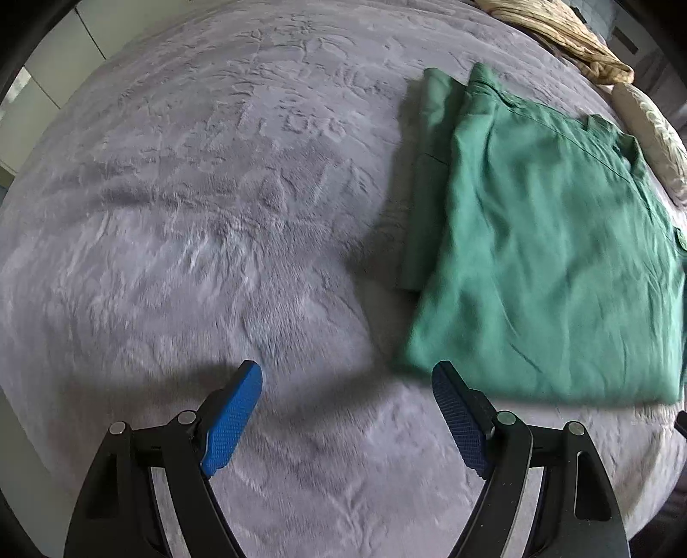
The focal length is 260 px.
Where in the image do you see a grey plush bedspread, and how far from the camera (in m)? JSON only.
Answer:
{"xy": [206, 206], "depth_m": 0.238}

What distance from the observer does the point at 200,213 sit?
0.777 feet

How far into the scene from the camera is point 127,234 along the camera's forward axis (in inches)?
8.82

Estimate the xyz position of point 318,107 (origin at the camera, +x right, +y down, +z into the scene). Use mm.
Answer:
(-35, -228, 269)

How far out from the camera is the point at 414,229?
24.0cm

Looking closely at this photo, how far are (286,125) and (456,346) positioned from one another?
29.5 cm

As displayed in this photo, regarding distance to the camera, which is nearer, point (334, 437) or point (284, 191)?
point (334, 437)

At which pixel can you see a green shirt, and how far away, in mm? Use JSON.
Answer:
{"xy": [545, 240], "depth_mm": 239}

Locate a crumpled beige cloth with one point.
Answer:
(563, 34)

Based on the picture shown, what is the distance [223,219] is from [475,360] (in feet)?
0.885

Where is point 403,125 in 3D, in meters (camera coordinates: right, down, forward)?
(0.070, -0.205, 0.276)

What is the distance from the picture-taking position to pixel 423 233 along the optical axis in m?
0.237

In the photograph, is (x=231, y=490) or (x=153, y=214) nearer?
(x=231, y=490)

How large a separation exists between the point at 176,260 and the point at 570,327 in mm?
425

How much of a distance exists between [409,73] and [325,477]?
20.81 inches

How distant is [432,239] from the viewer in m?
0.234

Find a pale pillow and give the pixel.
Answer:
(652, 128)

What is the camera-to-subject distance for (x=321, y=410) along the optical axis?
207 mm

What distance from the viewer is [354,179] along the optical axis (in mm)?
254

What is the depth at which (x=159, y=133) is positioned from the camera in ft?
0.837
